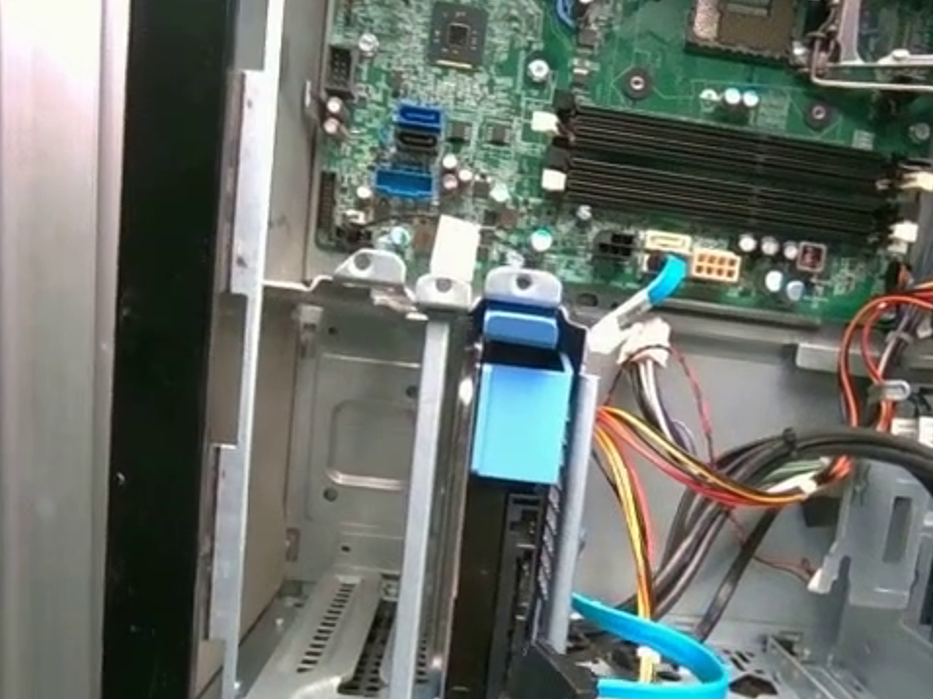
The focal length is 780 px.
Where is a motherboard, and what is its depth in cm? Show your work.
Position in the image: (613, 129)
Opposite edges: (322, 117), (926, 162)
Span in the image = √((926 − 322)² + (162 − 117)²) = 606 px
True span ≈ 23.8 cm
Depth = focal length × true span ÷ span in the image = 780 × 23.8 ÷ 606 = 30.6 cm
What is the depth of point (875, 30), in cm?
30.5
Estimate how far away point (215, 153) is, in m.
0.150
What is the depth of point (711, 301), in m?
0.323
